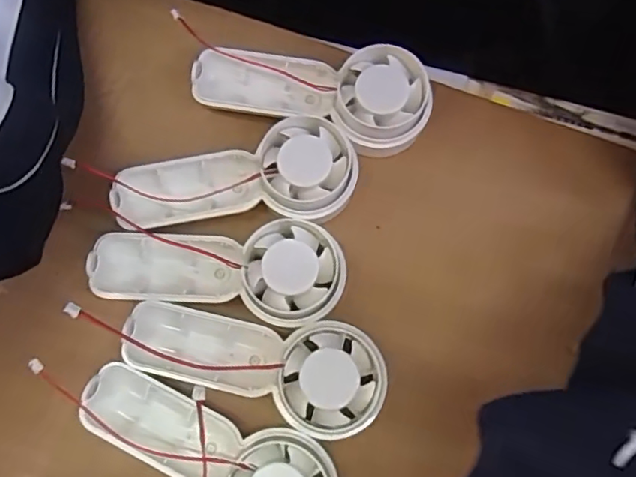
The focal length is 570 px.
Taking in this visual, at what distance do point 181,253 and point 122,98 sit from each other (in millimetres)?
88

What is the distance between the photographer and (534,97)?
0.292 meters

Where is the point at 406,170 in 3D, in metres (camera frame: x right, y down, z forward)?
(0.043, -0.033, 0.279)

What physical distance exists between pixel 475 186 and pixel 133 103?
175 mm

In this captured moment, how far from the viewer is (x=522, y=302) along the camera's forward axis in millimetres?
264

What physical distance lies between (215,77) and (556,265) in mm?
187

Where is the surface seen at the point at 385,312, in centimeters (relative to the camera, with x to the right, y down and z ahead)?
(3.1, 3.4, 26.4)

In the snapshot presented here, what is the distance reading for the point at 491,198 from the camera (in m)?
0.279

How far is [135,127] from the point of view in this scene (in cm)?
28.0

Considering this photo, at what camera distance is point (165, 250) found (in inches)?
10.20

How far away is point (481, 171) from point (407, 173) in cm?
3.7

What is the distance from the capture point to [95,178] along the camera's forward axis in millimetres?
276

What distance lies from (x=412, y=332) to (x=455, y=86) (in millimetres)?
126

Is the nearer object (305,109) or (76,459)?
(76,459)

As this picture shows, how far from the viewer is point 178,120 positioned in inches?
11.10

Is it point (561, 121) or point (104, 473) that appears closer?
point (104, 473)

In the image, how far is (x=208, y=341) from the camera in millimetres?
257

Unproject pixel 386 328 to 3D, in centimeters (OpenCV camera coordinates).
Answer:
(3.1, 4.1, 26.2)

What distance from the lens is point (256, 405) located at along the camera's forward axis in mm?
245

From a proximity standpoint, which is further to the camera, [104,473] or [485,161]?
[485,161]

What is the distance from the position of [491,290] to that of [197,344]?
5.42 inches
